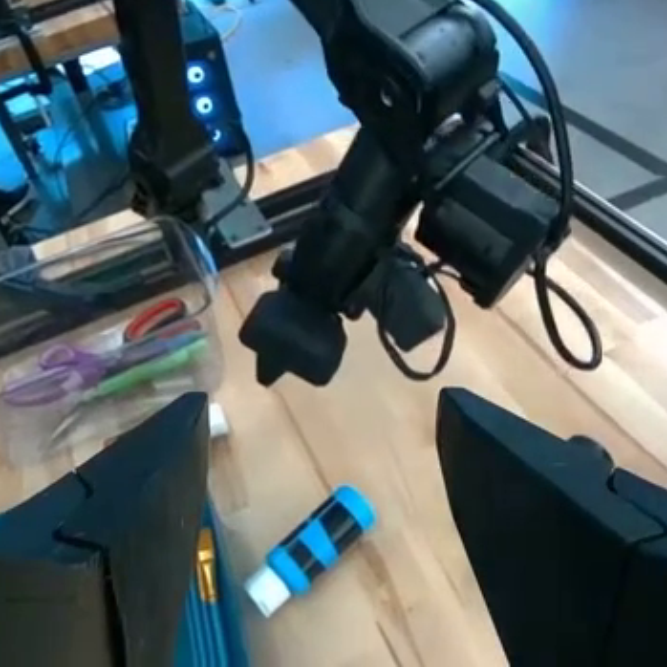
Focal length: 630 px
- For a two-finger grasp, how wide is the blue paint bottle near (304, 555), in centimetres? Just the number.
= 3.2
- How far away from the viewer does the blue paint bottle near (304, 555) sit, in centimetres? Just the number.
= 40.9
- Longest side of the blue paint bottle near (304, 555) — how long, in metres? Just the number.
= 0.098
